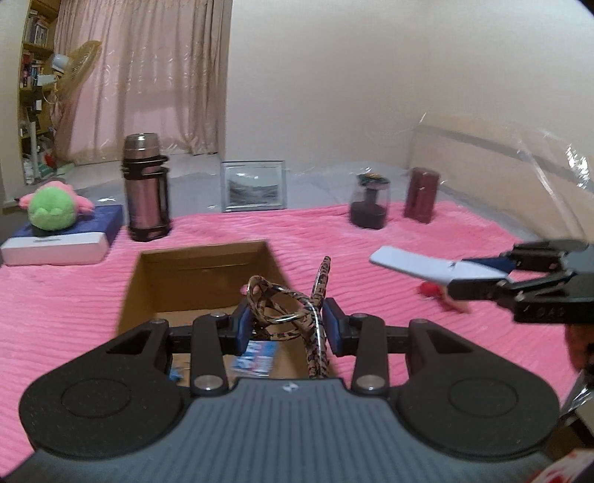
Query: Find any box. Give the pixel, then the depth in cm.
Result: x=56, y=247, 51 cm
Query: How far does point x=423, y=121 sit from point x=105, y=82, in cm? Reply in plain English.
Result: Going straight from point x=105, y=82 to point x=423, y=121 covers 234 cm.
